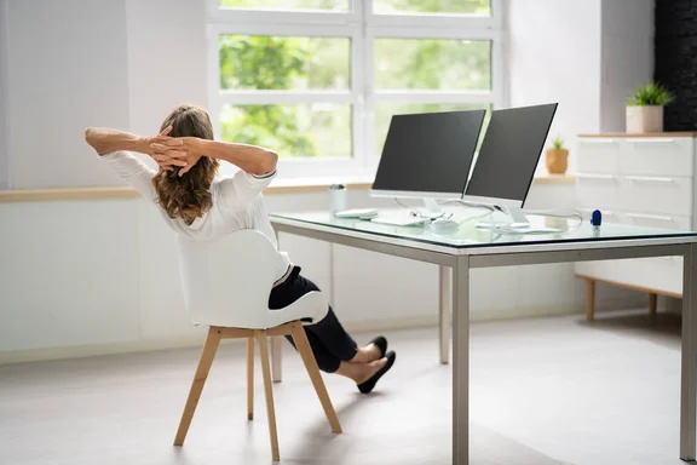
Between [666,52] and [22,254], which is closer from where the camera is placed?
[22,254]

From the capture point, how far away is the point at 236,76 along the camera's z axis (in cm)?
570

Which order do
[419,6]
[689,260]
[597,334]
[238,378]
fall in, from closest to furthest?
1. [689,260]
2. [238,378]
3. [597,334]
4. [419,6]

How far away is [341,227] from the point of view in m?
3.47

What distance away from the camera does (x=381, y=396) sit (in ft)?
12.7

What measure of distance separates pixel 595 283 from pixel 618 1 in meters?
1.64

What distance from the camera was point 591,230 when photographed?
3141 mm

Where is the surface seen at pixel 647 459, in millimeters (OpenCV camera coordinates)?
(942, 713, 3068)

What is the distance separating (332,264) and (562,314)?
4.75 feet

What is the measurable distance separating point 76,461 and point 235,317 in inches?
27.2

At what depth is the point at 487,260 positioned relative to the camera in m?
2.79

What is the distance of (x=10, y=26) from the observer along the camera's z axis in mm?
4770

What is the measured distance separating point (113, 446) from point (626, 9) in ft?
12.9

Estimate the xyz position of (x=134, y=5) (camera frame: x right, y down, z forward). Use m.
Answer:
(-1.12, -1.19, 5.13)

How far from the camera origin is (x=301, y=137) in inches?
231

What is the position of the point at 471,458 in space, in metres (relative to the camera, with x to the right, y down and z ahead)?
(0.39, 0.72, 3.11)

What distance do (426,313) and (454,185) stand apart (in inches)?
73.0

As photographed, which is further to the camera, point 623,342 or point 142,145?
point 623,342

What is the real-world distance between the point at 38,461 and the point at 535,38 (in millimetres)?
4107

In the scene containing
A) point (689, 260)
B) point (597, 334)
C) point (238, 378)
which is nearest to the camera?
point (689, 260)

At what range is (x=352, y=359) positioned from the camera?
3840 mm

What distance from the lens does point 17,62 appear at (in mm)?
4793

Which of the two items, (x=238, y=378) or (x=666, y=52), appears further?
(x=666, y=52)
